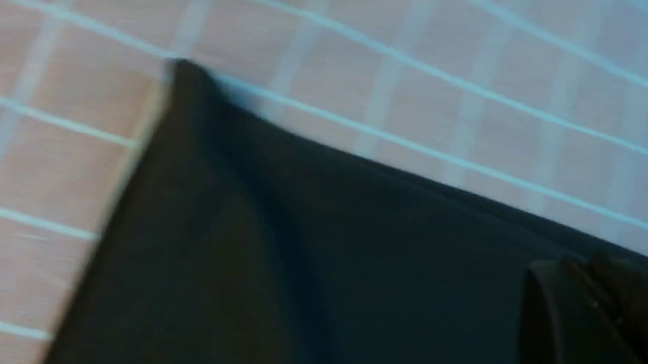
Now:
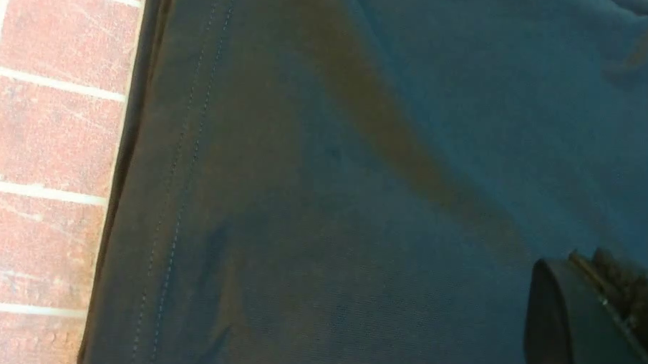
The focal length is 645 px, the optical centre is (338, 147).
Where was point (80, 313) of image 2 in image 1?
out of view
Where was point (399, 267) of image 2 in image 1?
out of view
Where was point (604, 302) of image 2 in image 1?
on the gripper
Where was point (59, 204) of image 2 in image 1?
out of view
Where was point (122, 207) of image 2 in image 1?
out of view
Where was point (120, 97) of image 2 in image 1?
out of view
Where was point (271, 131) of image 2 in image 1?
out of view
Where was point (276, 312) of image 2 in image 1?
out of view
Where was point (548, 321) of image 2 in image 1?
on the gripper
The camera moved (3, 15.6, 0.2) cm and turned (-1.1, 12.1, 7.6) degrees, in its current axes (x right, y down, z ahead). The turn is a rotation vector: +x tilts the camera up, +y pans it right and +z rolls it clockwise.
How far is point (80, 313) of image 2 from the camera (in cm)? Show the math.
Same point in image 1: out of view, so can't triangulate
Depth by eye ≈ 22.8 cm
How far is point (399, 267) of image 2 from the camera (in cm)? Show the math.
Same point in image 1: out of view, so can't triangulate
Depth by eye ≈ 28.4 cm
